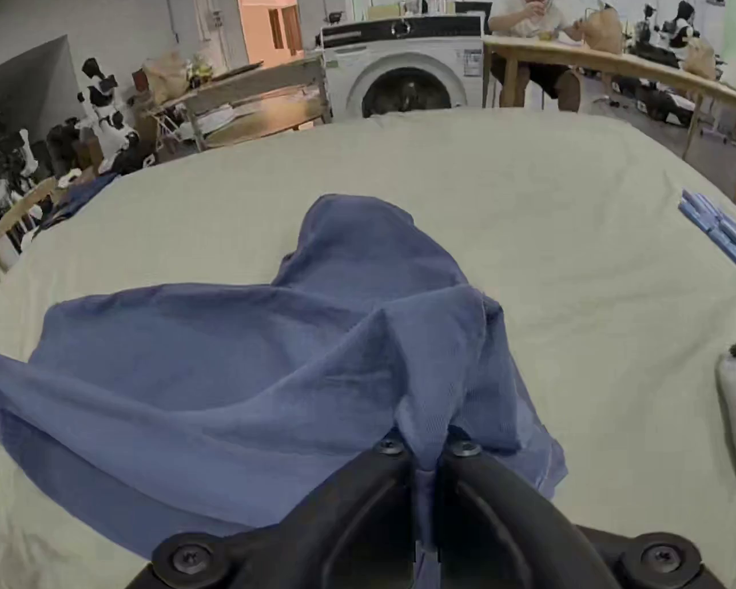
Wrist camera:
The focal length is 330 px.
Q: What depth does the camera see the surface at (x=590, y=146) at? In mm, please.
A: ~501 mm
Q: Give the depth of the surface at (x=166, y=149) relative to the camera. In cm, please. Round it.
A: ~354 cm
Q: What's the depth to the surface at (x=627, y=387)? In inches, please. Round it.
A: ~7 in
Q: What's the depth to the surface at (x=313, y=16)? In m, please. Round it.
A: ~4.25 m
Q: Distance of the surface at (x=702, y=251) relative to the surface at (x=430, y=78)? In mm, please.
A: ~1079 mm
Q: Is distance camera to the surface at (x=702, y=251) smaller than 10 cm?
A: no
